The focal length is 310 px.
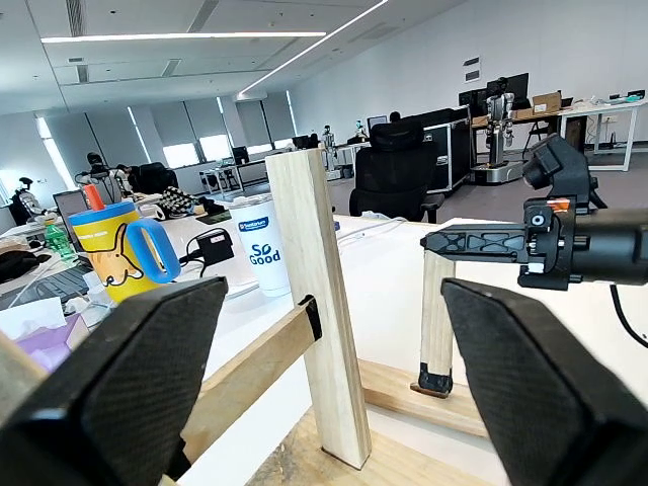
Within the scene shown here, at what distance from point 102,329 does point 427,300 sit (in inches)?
8.69

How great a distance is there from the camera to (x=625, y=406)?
0.044 m

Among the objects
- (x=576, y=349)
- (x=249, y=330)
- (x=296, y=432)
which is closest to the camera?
(x=576, y=349)

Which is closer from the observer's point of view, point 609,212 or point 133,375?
point 133,375

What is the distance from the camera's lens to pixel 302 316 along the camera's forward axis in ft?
0.625

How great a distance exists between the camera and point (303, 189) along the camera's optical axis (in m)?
0.187

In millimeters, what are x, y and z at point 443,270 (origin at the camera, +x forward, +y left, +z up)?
(234, -87, -4)

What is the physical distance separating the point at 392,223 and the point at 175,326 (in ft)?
2.525

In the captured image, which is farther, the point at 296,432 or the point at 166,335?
the point at 296,432

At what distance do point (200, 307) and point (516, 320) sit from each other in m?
0.074

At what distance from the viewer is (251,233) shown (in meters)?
0.491

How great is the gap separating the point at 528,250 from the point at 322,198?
149 millimetres

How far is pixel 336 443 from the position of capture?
0.218 m

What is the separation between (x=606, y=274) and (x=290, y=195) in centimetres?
21.4

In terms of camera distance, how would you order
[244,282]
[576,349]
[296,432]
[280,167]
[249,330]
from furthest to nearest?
[244,282]
[249,330]
[296,432]
[280,167]
[576,349]

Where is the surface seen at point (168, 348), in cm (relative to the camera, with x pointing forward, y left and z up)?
(6.7, 3.5, -1.8)

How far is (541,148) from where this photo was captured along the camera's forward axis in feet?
0.719

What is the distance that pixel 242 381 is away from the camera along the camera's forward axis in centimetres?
15.5

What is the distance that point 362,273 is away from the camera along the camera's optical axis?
1.804ft

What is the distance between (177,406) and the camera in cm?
7.0

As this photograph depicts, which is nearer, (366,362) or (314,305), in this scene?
(314,305)

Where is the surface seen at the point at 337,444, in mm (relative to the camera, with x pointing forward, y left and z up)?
(217, -5, -127)

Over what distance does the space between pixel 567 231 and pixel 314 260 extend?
16.9 cm
